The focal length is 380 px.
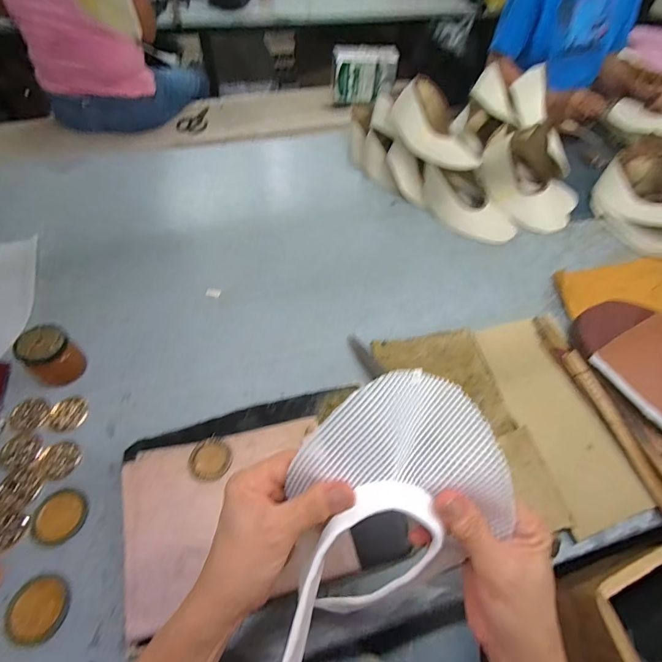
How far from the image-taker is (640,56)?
1.162m

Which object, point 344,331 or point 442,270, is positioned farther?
point 442,270

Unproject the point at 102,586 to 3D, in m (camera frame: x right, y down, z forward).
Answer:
(-0.237, 0.264, 0.389)

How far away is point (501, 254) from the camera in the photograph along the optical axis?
712mm

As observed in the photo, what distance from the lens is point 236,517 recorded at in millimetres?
267

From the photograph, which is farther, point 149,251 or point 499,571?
point 149,251

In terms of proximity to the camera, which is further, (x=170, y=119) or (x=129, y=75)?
(x=170, y=119)

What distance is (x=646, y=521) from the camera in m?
0.445

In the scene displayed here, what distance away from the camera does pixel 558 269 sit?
2.261 ft

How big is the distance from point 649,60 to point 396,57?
0.788 meters

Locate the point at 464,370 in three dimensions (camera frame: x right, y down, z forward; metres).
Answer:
(0.194, 0.058, 0.548)

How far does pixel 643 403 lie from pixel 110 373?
73.8 cm

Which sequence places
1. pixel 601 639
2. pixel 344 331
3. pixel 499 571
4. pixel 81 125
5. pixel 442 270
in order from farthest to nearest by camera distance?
pixel 81 125
pixel 442 270
pixel 344 331
pixel 601 639
pixel 499 571

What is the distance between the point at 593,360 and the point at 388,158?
21.31 inches

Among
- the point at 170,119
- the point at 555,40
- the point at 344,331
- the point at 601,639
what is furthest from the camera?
the point at 170,119

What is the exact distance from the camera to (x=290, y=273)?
0.639m

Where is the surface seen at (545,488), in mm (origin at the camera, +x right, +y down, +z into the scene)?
(258, 190, 453)

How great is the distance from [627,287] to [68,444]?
92.6cm

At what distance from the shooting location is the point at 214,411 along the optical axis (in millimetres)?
510

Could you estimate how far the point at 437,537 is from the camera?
0.252 metres

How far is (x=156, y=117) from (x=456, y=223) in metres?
1.130

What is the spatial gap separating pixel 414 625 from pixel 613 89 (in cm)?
150.6

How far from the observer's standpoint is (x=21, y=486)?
437 mm
